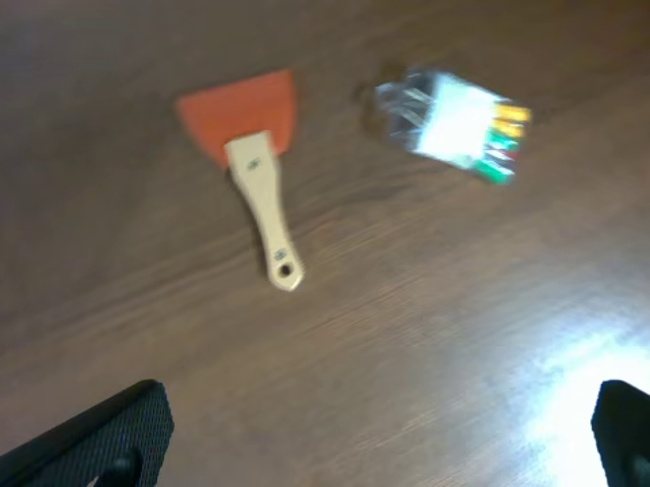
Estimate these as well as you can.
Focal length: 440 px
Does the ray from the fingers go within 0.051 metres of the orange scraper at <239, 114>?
no
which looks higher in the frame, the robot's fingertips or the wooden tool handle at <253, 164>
the wooden tool handle at <253, 164>
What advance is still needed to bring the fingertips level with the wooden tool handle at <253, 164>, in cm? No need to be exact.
28 centimetres
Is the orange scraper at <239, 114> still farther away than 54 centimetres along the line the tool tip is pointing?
no
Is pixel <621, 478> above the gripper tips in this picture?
no
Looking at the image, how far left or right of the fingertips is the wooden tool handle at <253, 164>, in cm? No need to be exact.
left: 10 centimetres
